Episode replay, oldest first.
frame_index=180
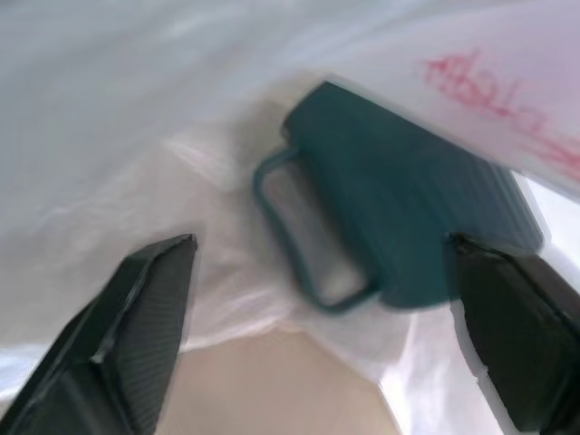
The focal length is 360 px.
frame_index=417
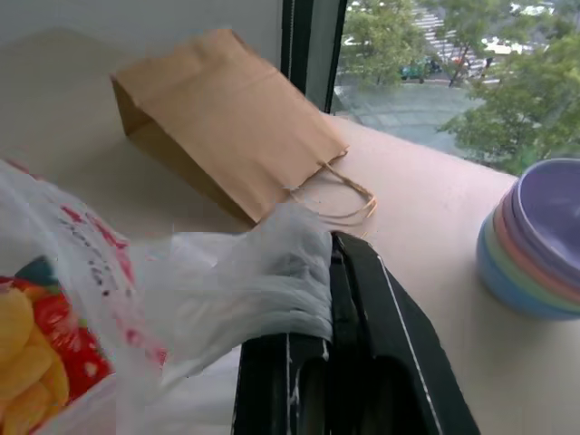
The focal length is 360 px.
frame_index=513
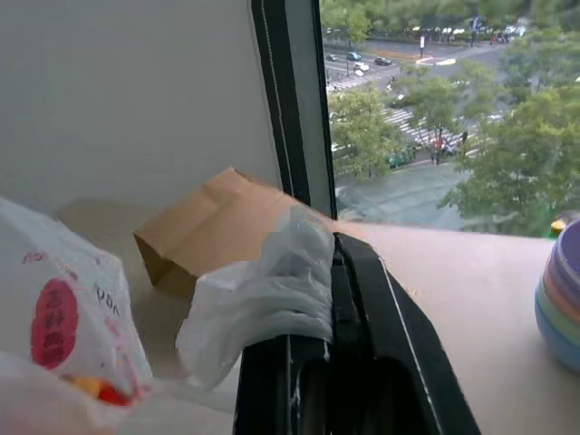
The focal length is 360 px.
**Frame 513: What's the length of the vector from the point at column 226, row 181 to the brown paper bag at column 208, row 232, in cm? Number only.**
8.2

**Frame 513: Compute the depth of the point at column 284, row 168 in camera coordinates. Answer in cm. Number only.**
78.0

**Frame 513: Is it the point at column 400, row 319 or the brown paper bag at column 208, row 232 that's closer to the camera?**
point at column 400, row 319

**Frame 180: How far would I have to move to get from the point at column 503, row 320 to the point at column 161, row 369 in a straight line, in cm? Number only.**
7.3

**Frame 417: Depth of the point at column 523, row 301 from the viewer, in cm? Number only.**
27.4

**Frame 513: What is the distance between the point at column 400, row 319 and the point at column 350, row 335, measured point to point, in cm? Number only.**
1.0

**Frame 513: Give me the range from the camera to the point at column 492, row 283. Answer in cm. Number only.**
36.4

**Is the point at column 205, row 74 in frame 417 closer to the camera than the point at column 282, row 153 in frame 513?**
yes

